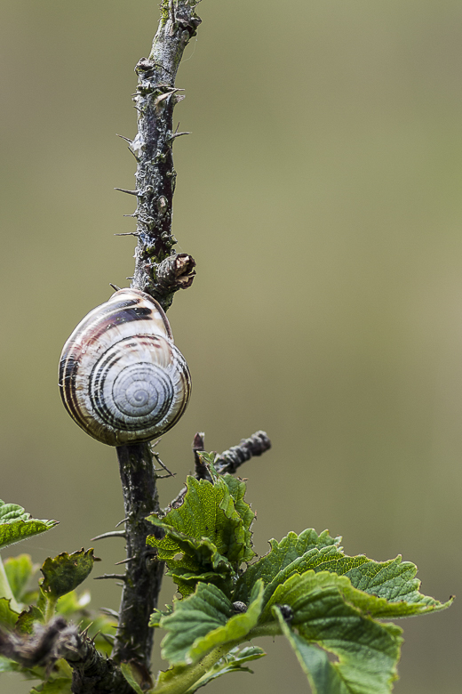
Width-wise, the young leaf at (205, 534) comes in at 0.5in.
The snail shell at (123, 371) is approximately 0.8in in width.
